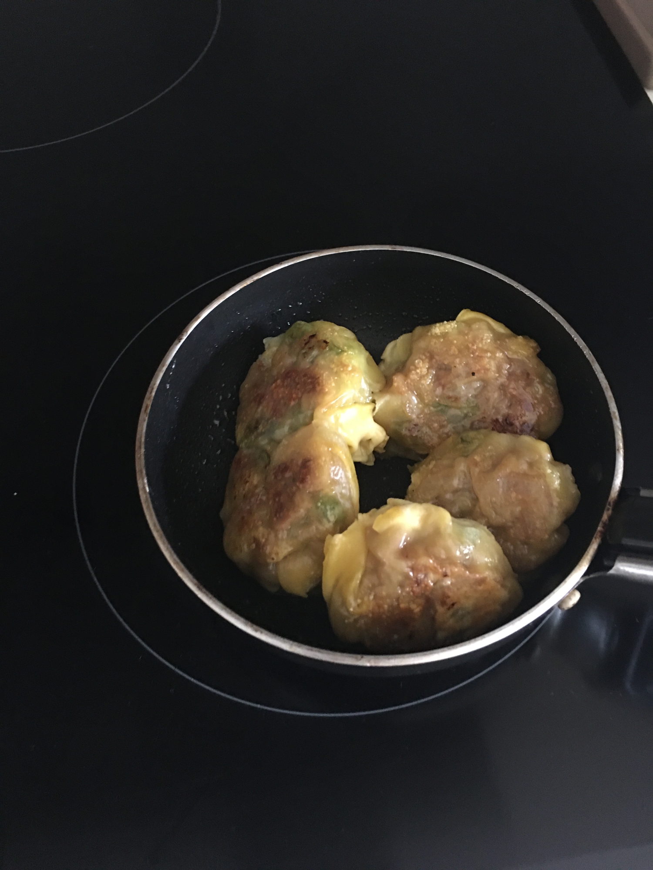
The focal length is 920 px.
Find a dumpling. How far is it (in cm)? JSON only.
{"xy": [414, 578], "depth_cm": 36.1}
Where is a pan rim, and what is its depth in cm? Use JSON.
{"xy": [375, 658], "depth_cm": 32.7}
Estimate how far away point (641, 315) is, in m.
0.457
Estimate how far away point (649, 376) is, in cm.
43.7
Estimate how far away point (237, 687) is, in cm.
37.1
